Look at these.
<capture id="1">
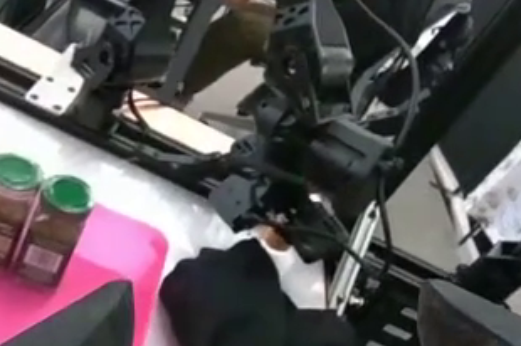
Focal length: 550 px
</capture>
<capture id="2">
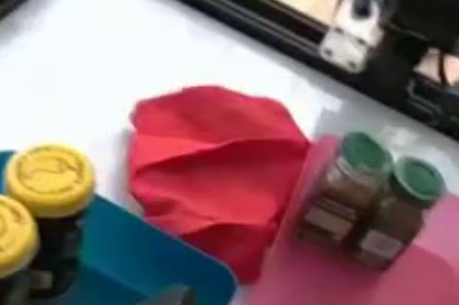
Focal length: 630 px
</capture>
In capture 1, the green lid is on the left.
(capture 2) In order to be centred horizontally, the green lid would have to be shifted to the left.
